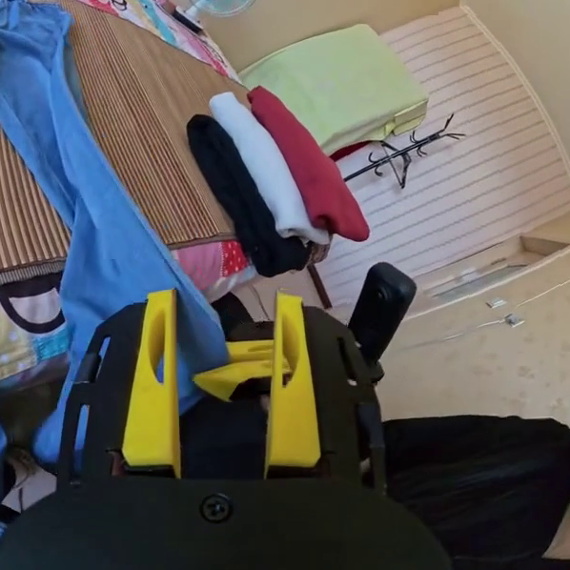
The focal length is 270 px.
(1) Depth estimate for the spot at pixel (33,372), please. [mm] Roughly is fine. Say it as you would aloud.
Solution: one hundred eighty millimetres
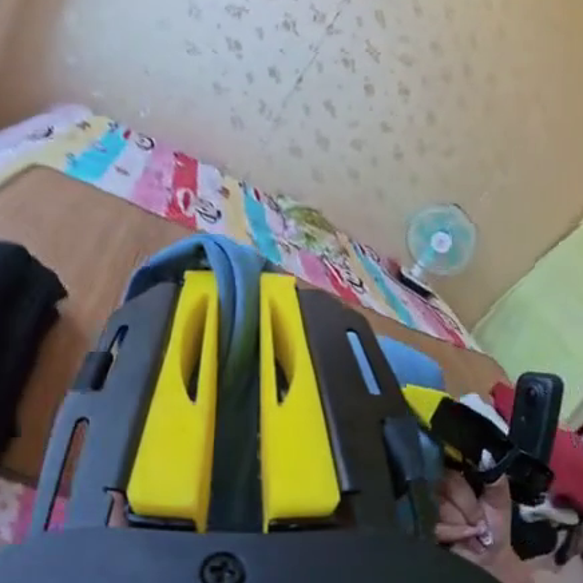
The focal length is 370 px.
(2) Depth estimate for the spot at pixel (70,19), please. [mm] Roughly is fine. Say it as you would aloud.
Solution: one thousand three hundred seventy-three millimetres
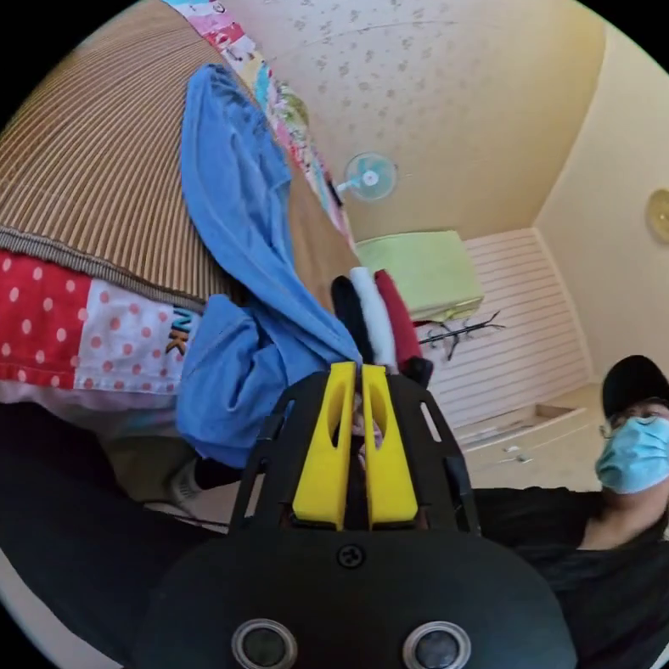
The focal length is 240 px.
(3) Depth estimate for the spot at pixel (544,444), please. [mm] Roughly is fine. Say it as you would aloud.
Solution: one thousand one hundred eighty-nine millimetres
